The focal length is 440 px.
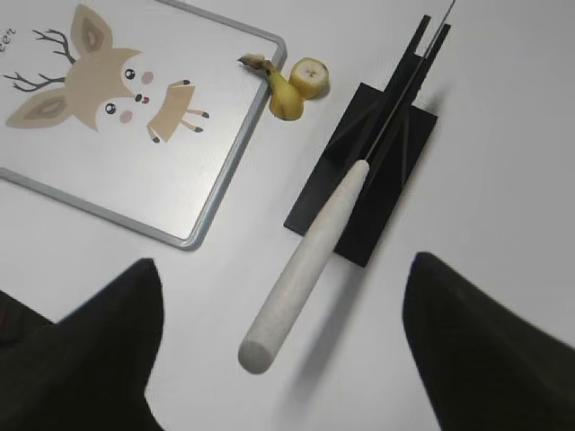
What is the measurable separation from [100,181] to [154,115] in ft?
0.256

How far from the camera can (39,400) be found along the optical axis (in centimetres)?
6.3

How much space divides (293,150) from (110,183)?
0.546ft

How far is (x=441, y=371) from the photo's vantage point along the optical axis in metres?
0.099

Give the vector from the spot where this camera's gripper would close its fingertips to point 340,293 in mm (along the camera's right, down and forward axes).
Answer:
(44, 54, 252)

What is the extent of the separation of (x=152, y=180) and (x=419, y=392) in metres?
0.286

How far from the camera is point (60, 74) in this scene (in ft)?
1.401

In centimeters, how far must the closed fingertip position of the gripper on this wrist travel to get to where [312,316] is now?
25.8

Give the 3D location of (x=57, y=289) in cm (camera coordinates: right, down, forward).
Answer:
(-19.5, 7.7, 37.5)

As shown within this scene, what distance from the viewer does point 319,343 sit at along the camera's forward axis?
0.362m

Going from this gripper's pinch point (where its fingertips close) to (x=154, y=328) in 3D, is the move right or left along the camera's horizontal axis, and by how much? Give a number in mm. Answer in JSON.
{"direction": "left", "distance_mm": 33}

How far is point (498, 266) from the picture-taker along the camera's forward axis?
37.7 centimetres

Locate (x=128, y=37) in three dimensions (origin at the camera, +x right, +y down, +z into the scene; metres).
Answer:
(-0.158, -0.159, 0.436)

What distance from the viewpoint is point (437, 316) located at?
0.099 meters

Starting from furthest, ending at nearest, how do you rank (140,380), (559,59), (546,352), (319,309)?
(559,59) > (319,309) > (140,380) > (546,352)

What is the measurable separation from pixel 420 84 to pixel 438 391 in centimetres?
21.7

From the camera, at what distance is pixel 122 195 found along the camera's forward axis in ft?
1.290

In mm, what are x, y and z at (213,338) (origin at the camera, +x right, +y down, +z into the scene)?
(-62, 115, 364)

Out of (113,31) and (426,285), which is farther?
(113,31)

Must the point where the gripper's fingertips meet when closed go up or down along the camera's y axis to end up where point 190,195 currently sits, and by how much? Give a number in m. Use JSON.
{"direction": "up", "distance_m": 0.029}

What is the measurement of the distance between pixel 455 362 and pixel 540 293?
0.332 meters

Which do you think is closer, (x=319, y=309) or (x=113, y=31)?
(x=319, y=309)

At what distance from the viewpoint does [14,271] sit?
0.379m

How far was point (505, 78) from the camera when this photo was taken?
419mm

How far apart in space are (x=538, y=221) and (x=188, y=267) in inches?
12.05

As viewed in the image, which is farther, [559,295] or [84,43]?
[84,43]

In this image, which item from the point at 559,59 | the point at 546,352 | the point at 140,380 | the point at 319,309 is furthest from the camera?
the point at 559,59
